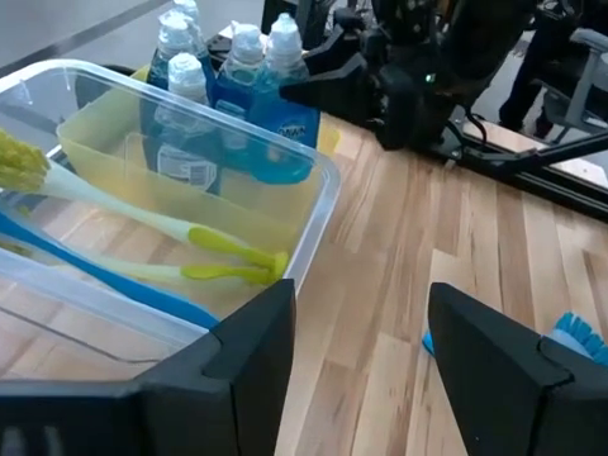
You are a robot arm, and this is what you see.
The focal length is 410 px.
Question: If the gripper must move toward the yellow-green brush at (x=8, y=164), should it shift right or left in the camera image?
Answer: left

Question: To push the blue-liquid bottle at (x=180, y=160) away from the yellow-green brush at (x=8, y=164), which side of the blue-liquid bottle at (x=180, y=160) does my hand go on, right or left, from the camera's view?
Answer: left

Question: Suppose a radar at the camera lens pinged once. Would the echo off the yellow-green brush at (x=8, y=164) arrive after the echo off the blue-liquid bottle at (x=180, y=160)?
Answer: no

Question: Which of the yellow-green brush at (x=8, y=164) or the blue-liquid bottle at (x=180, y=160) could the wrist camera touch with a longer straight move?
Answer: the blue-liquid bottle

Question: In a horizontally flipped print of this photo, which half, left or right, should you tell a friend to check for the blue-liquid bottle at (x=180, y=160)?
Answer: right

